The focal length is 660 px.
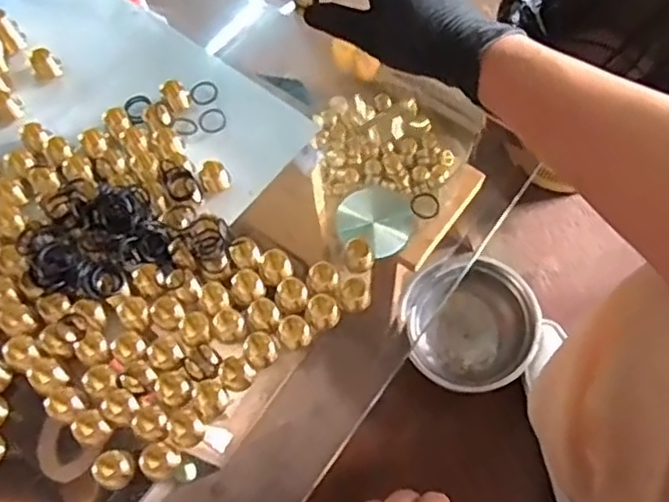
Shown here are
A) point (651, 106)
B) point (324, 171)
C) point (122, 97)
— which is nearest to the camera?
point (651, 106)

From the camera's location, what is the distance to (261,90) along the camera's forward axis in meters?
0.488

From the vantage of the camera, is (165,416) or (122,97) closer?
(165,416)

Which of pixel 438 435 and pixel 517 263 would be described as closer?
pixel 438 435

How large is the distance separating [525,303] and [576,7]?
0.453 metres

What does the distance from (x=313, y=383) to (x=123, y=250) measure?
1.733ft

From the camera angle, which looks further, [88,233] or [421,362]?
[421,362]

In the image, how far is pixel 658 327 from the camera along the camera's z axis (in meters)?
0.413

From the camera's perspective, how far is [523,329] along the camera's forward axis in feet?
2.897

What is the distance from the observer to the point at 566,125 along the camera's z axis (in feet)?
1.323

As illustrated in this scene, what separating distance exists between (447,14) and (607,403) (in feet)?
0.962

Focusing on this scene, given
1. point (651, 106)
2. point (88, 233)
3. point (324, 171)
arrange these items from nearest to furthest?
1. point (651, 106)
2. point (88, 233)
3. point (324, 171)

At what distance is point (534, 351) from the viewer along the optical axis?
0.848 meters

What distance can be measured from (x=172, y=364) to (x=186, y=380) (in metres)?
0.016

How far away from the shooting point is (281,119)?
47.6 centimetres

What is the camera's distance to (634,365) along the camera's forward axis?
43.4 centimetres

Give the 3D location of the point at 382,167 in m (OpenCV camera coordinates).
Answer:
(0.054, -0.093, 0.736)

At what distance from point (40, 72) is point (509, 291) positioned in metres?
0.627

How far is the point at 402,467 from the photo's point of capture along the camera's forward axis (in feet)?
2.699

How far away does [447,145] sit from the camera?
745 mm

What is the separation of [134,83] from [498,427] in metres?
0.607

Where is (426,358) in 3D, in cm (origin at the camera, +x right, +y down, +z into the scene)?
(12.5, 14.6, 89.1)

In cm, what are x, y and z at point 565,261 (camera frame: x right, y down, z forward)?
(33.4, 1.5, 93.8)
